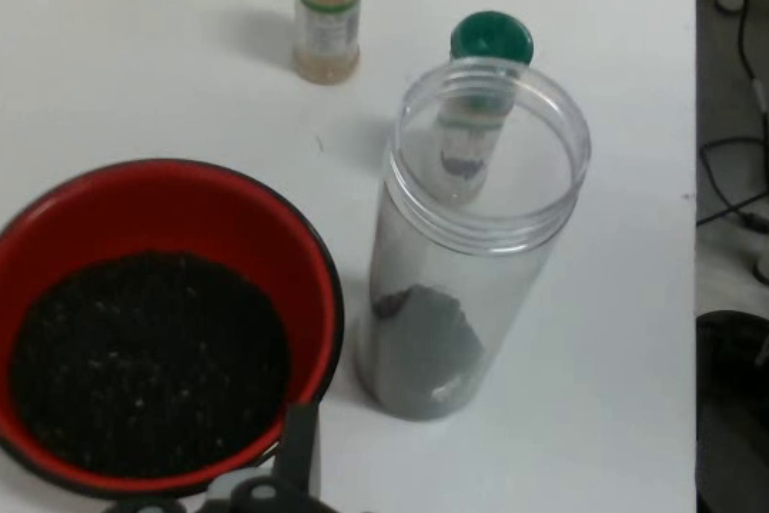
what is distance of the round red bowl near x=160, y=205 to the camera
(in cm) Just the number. 40.1
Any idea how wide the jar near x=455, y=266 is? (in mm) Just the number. 58
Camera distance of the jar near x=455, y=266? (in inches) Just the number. 10.9
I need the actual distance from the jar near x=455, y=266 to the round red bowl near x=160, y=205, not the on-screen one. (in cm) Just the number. 17.9
